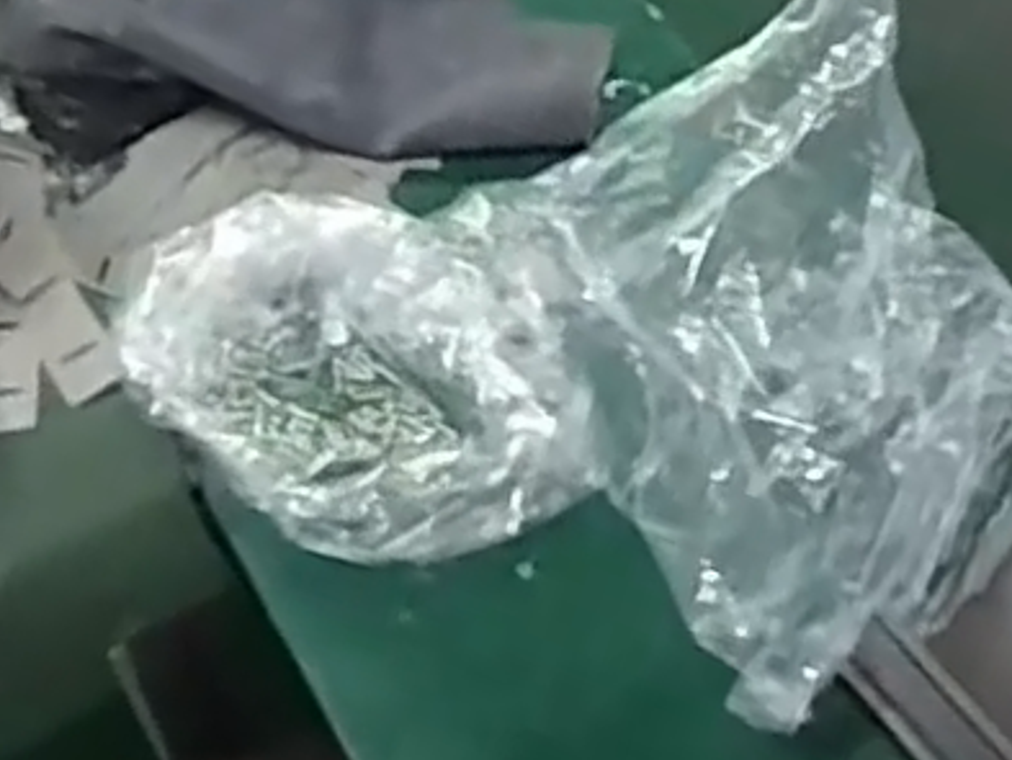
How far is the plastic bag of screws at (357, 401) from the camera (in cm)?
57.8
